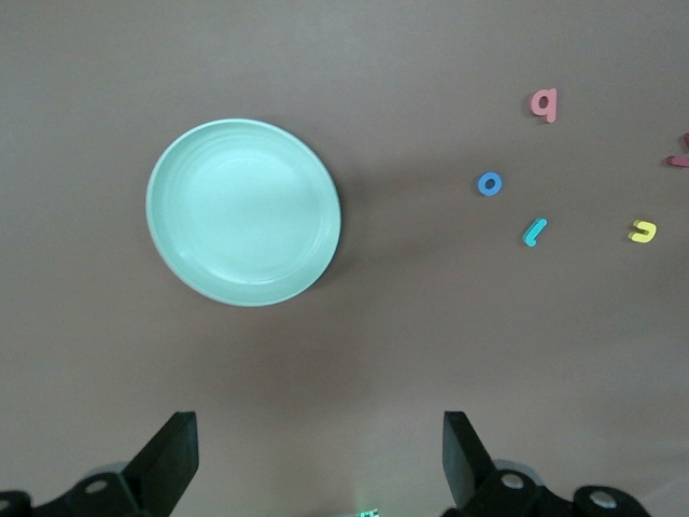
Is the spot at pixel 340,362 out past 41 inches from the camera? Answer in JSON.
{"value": false}
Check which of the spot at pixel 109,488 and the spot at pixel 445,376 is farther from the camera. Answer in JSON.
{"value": "spot at pixel 445,376"}
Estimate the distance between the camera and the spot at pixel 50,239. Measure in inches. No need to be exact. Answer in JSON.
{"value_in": 18}
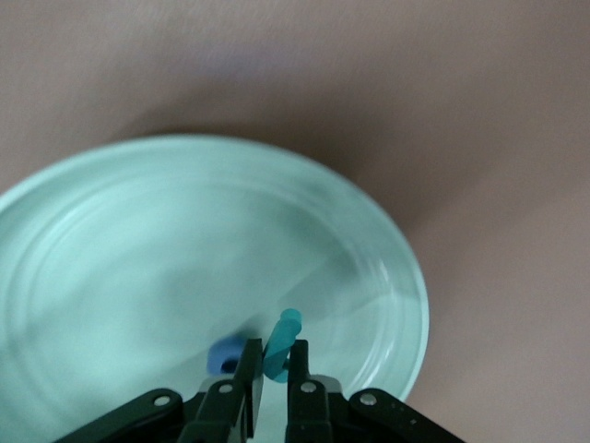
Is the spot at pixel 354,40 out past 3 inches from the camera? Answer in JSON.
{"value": true}
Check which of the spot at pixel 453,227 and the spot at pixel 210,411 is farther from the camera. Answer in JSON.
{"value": "spot at pixel 453,227"}
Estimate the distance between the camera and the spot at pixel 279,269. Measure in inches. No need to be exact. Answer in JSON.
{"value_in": 6}
